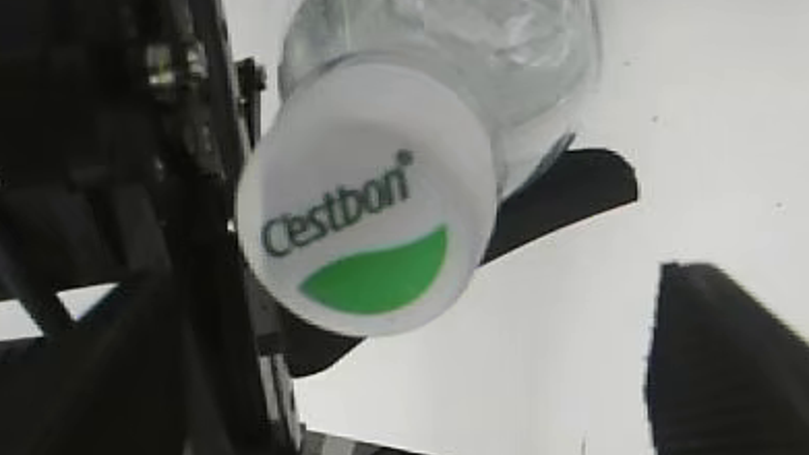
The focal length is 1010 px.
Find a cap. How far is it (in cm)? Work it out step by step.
Position in the image: (367, 224)
Endpoints: (301, 319), (440, 82)
Size in pixels = sqrt((440 - 301)^2 + (319 - 82)^2) = 275 px
True size: about 3.4 cm
Distance = focal length * true size / size in pixels = 1010 * 3.4 / 275 = 12.5 cm
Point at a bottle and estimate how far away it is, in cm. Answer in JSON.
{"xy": [466, 3], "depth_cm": 17.0}
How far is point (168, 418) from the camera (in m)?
0.114
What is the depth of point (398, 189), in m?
0.120
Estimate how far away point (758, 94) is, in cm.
28.2
